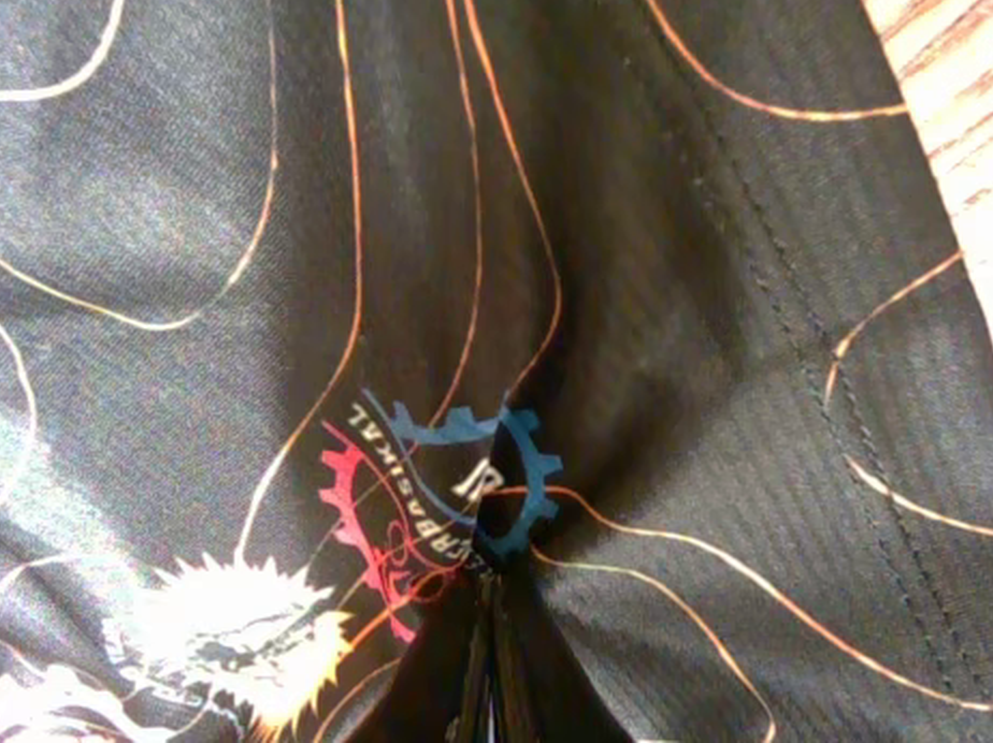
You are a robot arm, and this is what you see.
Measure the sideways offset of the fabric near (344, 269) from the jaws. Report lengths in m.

Left 0.017 metres

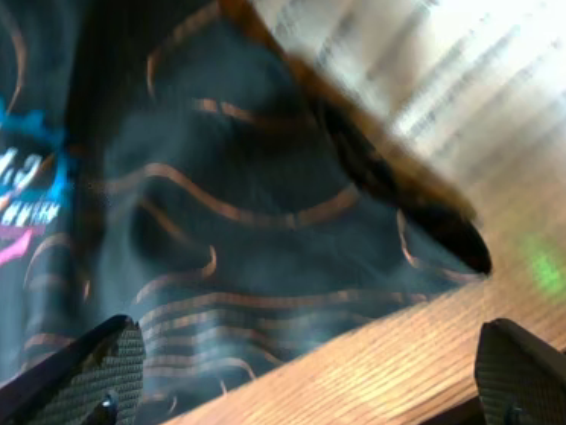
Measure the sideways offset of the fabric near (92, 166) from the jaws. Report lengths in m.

Left 0.046 metres

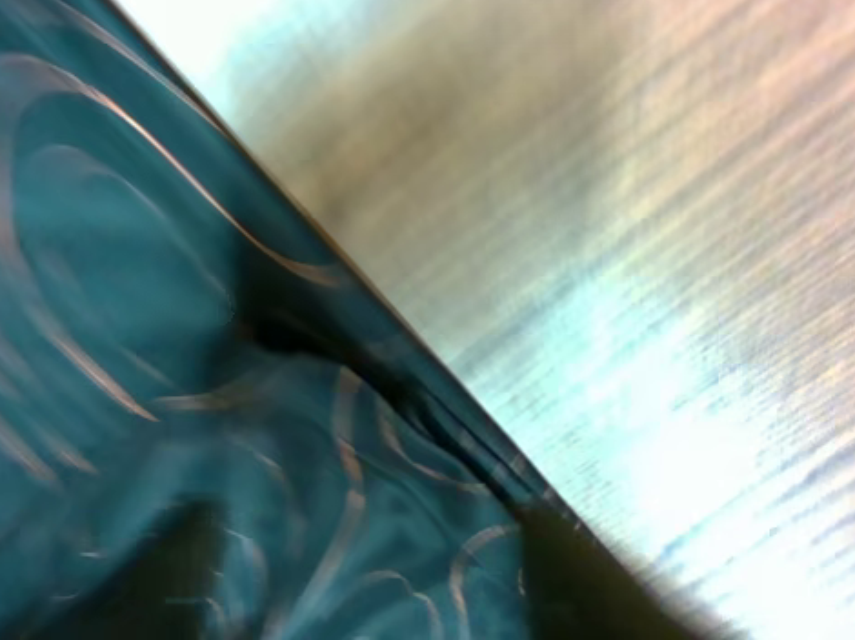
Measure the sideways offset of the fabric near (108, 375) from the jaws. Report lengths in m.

Left 0.070 metres

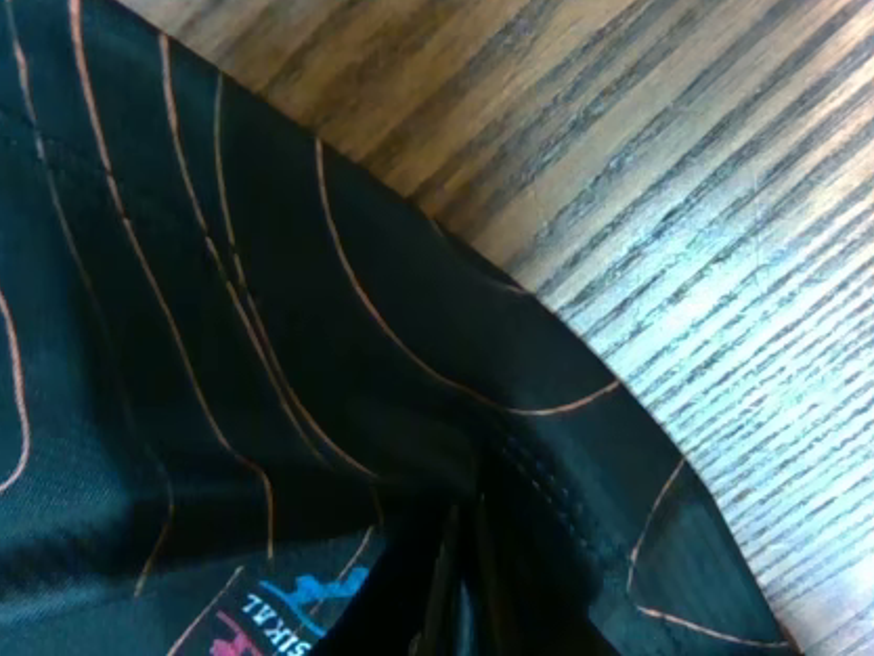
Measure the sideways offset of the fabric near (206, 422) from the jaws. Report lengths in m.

Left 0.032 metres

